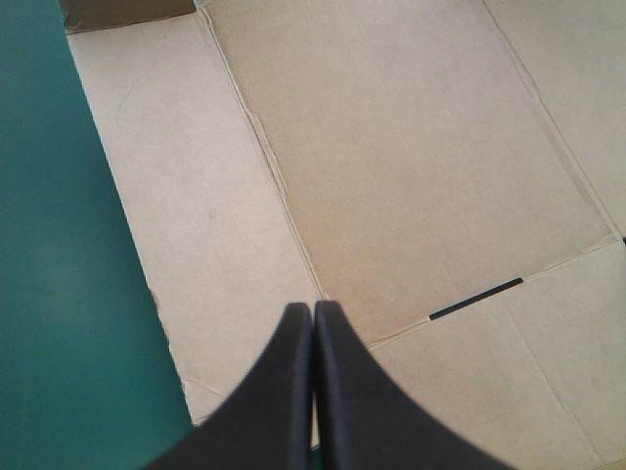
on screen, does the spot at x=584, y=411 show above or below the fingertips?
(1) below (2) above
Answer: 1
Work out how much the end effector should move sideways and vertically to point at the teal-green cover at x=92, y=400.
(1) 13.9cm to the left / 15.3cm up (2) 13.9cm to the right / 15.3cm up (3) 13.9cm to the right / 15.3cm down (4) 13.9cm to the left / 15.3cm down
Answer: 4
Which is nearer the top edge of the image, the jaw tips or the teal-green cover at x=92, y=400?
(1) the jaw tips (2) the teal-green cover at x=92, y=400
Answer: 1
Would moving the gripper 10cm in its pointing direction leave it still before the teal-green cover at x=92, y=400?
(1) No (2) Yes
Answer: 2
